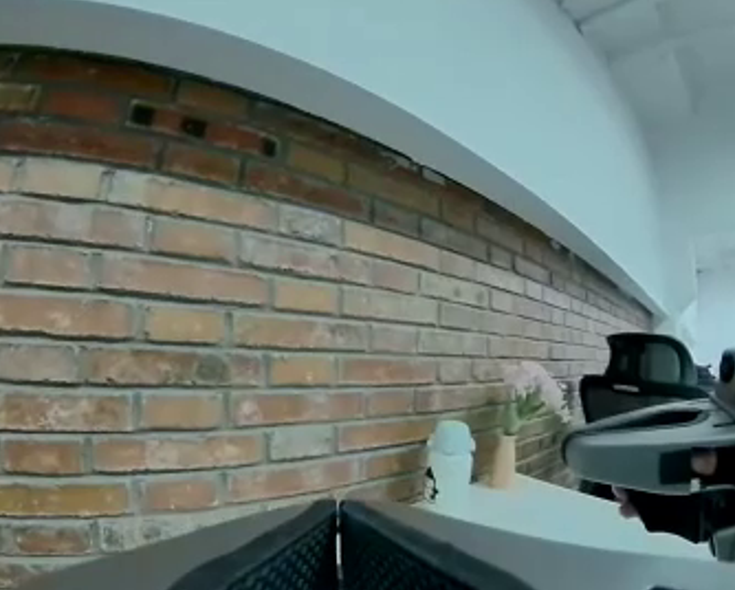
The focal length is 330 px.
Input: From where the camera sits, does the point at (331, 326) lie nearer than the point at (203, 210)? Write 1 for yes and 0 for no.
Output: 0
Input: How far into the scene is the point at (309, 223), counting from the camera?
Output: Around 51.9 centimeters.
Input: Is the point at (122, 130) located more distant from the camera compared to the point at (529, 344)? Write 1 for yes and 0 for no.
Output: 0
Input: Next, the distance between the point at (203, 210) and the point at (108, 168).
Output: Around 13.8 centimeters.
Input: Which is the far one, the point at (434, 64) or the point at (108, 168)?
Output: The point at (434, 64).
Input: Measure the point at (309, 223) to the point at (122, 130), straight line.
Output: Around 30.1 centimeters.
